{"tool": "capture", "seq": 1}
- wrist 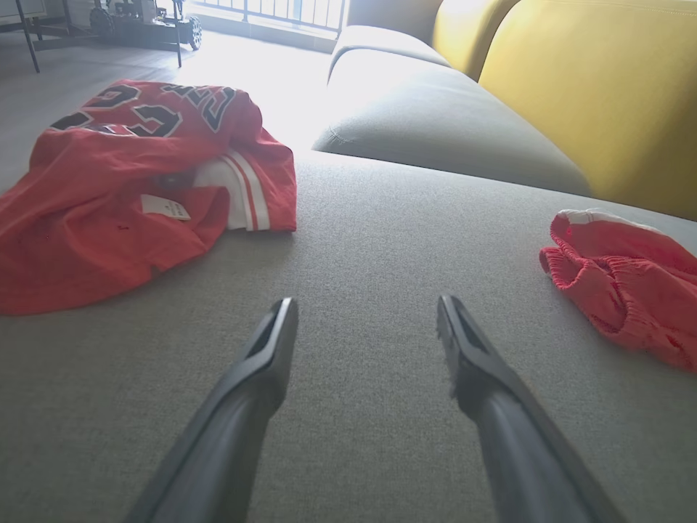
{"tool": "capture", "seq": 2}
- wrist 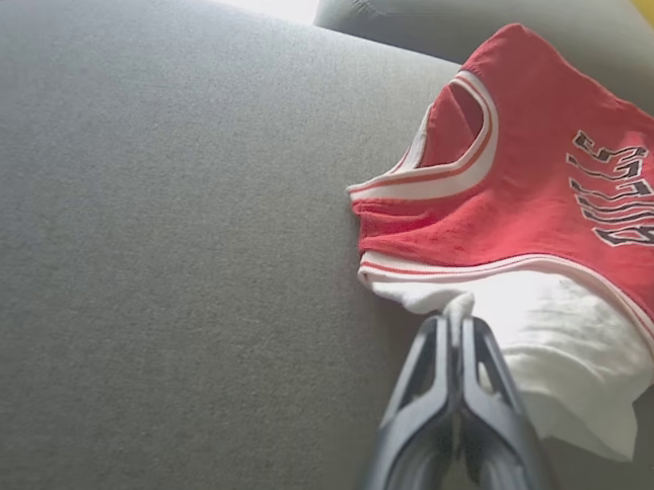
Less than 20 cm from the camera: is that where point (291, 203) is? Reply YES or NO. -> NO.
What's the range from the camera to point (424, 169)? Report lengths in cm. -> Close to 27.0 cm.
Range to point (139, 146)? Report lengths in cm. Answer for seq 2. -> Estimated at 29.0 cm.
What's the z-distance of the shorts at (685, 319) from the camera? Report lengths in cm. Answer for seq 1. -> Close to 22.0 cm.
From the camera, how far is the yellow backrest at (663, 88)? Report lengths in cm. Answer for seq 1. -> 57.6 cm, roughly.
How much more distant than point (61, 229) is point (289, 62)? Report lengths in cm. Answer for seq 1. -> 224.0 cm, approximately.
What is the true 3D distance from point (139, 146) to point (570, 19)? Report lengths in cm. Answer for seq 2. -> My estimate is 62.2 cm.
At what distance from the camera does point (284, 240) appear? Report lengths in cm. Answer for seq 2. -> 25.4 cm.
